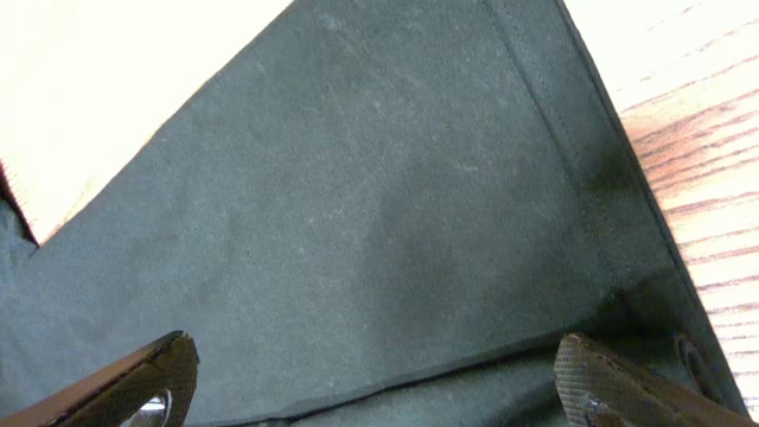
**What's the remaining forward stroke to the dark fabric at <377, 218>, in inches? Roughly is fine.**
3 in more.

